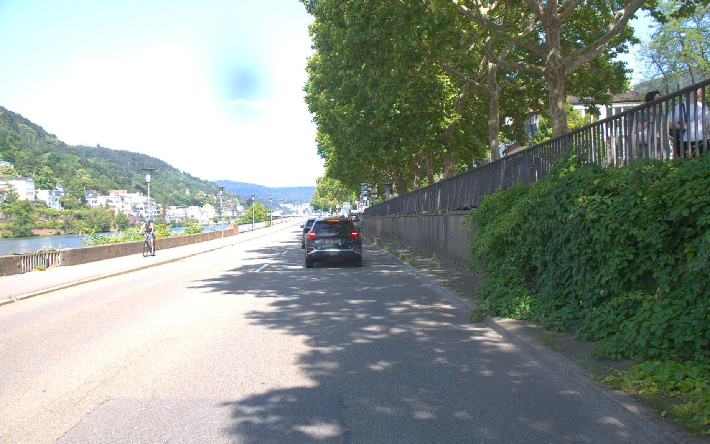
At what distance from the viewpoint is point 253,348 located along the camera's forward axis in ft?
24.5

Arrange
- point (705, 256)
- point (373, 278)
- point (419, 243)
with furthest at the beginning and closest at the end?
1. point (419, 243)
2. point (373, 278)
3. point (705, 256)

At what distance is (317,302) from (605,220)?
6073mm

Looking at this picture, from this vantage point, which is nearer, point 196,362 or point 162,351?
point 196,362

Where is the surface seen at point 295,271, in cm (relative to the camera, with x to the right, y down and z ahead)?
(-176, 139, 1815)

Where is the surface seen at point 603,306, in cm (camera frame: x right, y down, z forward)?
(285, 93, 711)

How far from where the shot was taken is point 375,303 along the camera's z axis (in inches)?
444

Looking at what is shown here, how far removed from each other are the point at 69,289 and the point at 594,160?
13.0m

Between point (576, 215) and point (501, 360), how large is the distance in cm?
194

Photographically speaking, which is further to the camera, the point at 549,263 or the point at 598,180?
the point at 549,263

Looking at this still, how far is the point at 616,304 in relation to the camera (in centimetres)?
680

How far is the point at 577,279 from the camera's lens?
7.68 metres

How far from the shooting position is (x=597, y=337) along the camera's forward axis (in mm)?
6815

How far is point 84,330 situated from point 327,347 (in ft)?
13.3

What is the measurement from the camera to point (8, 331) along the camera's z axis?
9.42 meters

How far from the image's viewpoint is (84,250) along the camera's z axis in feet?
79.8

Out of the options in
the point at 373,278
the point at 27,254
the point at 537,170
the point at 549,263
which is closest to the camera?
the point at 549,263

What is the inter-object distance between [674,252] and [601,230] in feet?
3.06

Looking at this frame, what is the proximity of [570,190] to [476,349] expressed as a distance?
2.48 metres

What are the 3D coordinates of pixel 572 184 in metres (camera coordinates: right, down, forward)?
(2.92, -0.48, 8.31)

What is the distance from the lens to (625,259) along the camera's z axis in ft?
21.4

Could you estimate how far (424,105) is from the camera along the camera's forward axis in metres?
29.5

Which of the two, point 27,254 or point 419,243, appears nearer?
point 27,254
